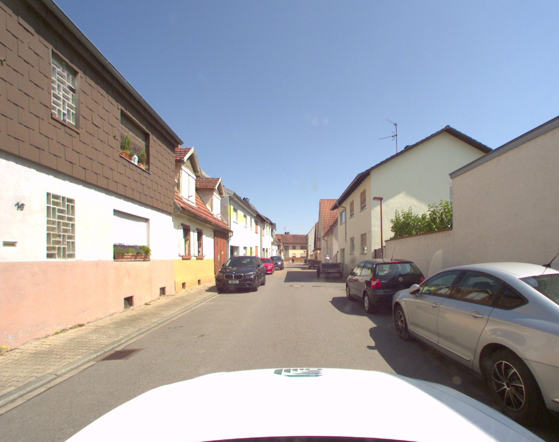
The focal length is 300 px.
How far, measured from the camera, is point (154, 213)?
10464 mm

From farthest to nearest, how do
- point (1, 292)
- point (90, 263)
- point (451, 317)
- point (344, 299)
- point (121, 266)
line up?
point (344, 299), point (121, 266), point (90, 263), point (1, 292), point (451, 317)

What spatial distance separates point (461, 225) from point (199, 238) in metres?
12.0

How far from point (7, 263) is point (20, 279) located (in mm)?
362

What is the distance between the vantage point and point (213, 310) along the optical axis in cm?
847

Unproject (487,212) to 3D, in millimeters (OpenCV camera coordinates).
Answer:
(5093, -187, 7070)

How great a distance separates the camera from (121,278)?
812 cm

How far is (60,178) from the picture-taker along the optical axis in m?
6.33

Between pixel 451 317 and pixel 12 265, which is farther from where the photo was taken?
pixel 12 265

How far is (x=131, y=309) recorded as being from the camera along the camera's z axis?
27.6ft

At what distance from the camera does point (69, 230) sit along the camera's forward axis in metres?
6.55

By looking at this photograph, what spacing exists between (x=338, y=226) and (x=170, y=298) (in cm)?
2112

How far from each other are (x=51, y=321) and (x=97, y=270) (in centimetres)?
161

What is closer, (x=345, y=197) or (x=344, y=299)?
(x=344, y=299)

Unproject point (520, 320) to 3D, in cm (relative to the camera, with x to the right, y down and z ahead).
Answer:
(222, 90, 254)

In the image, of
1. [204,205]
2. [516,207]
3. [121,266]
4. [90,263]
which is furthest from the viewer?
[204,205]

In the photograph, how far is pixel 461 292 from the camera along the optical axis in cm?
379

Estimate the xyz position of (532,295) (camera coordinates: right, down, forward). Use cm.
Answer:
(240, 69, 263)

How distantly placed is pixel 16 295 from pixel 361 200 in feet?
59.8

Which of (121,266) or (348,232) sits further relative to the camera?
(348,232)

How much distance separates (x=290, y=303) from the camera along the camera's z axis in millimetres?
9193

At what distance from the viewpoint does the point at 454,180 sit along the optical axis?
8.65m

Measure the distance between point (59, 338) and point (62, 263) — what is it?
57.0 inches
